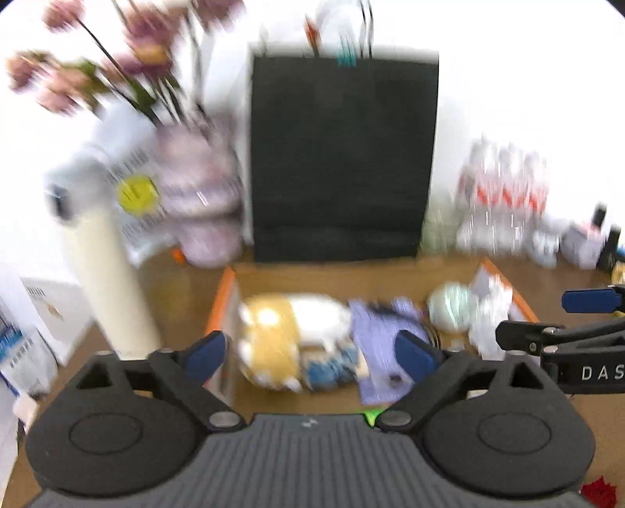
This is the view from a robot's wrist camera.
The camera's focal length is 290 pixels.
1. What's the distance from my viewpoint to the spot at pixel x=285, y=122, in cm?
34.8 centimetres
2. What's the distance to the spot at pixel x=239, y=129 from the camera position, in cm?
41.1 centimetres
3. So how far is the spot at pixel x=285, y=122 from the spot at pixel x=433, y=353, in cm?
33.7 centimetres
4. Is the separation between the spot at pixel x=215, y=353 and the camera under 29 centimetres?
Yes
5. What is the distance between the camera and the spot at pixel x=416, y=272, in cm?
34.2 centimetres
